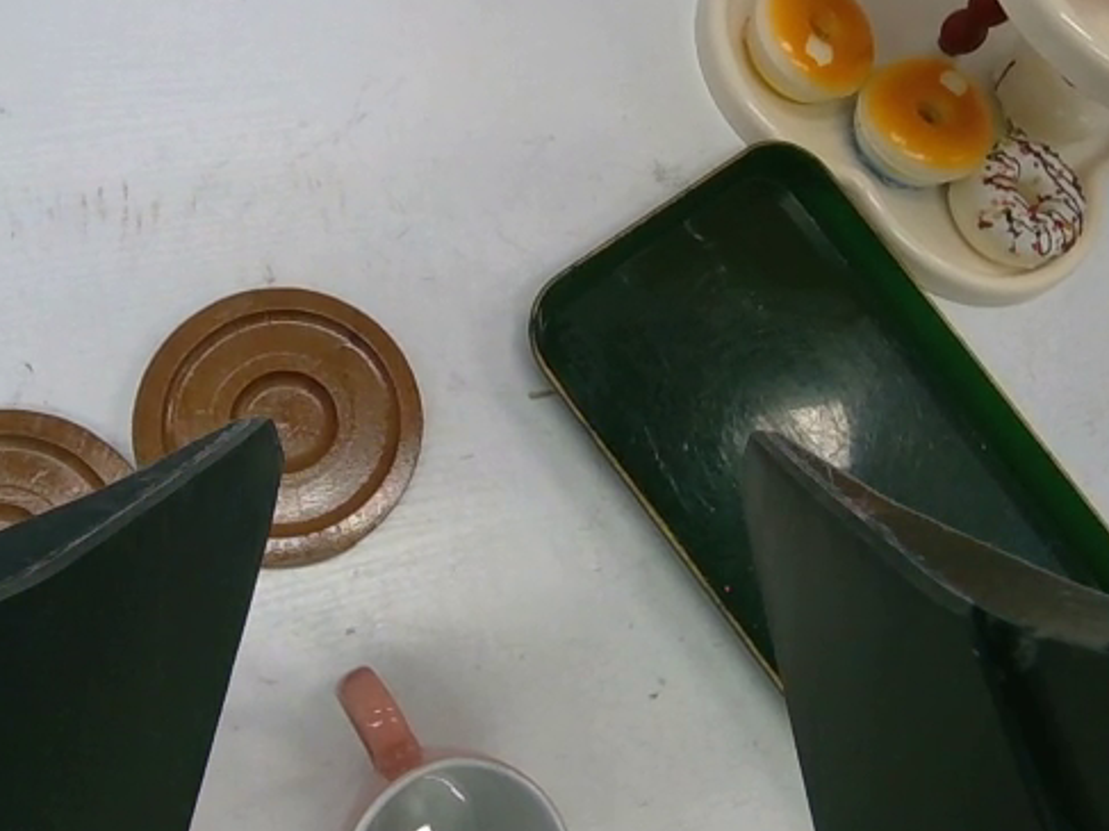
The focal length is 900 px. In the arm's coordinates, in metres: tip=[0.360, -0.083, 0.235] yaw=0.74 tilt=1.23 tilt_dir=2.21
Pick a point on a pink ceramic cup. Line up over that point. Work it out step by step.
Pink ceramic cup: pixel (442, 816)
Where the gripper would land: (380, 563)
Gap right in the picture ≈ 0.030 m
Gap up in the picture ≈ -0.091 m
Picture right, in the arm's axes = (cos(yaw), sin(yaw)) = (cos(0.74), sin(0.74)) = (0.738, 0.674)
Picture up, in the arm's axes = (-sin(yaw), cos(yaw)) = (-0.674, 0.738)
Move = gap right × picture right + gap up × picture up = 0.030 × (0.738, 0.674) + (-0.091) × (-0.674, 0.738) = (0.083, -0.047) m
Goal = tip + move = (0.360, -0.083) + (0.083, -0.047) = (0.443, -0.130) m
Length of the move = √(0.083² + (-0.047)²) = 0.095 m
Lined up before the move (within 0.02 m)? 0.095 ≥ 0.02, so no
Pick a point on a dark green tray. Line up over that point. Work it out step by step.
Dark green tray: pixel (752, 308)
Where the gripper would land: (380, 563)
Gap right in the picture ≈ 0.166 m
Gap up in the picture ≈ 0.122 m
Picture right, in the arm's axes = (cos(yaw), sin(yaw)) = (cos(0.74), sin(0.74)) = (0.738, 0.674)
Picture up, in the arm's axes = (-sin(yaw), cos(yaw)) = (-0.674, 0.738)
Move = gap right × picture right + gap up × picture up = 0.166 × (0.738, 0.674) + 0.122 × (-0.674, 0.738) = (0.040, 0.202) m
Goal = tip + move = (0.360, -0.083) + (0.040, 0.202) = (0.400, 0.119) m
Length of the move = √(0.040² + 0.202²) = 0.206 m
Lined up before the move (within 0.02 m)? 0.206 ≥ 0.02, so no
